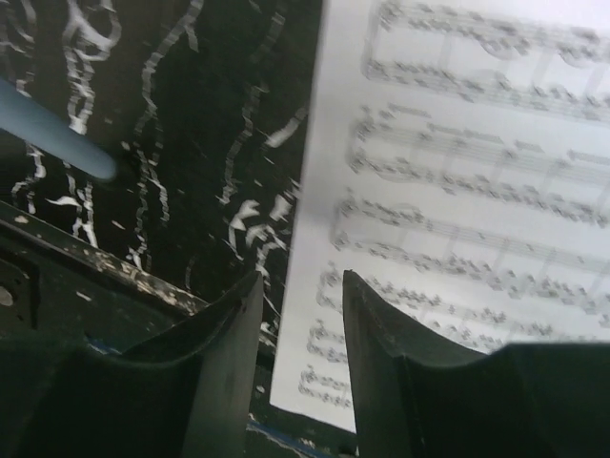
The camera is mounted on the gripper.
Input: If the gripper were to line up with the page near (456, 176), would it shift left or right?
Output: The answer is right.
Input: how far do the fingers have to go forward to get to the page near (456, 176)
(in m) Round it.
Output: 0.05 m.
